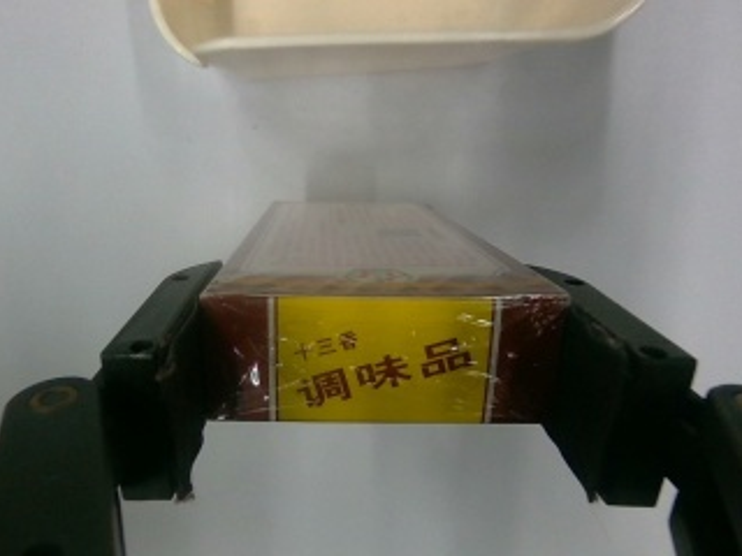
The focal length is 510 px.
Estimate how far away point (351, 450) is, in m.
0.260
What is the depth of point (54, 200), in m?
0.231
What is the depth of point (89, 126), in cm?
22.4
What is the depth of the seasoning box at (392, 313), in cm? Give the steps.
Physical size ≈ 5.7 cm
Endpoints: (202, 310), (561, 317)
Size in the image = √((561 - 202)² + (317 - 310)²) = 359 px
Distance from the camera = focal length · physical size / size in the image = 510 · 5.7 / 359 = 8.1 cm
